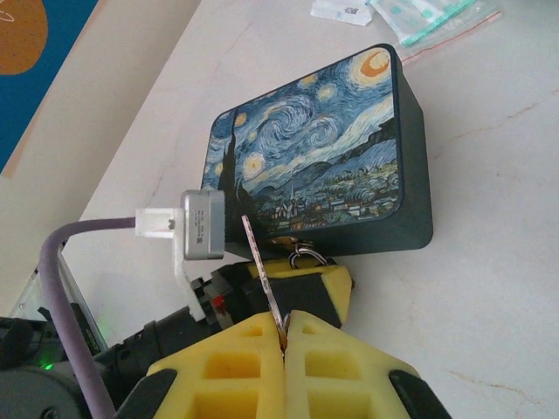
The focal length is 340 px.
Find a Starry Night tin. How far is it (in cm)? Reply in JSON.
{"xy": [320, 157], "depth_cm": 22.8}
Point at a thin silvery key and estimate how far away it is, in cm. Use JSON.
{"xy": [278, 323], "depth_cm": 8.4}
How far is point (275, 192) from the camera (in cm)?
24.3
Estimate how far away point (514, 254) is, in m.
0.208
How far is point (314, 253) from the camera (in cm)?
24.8
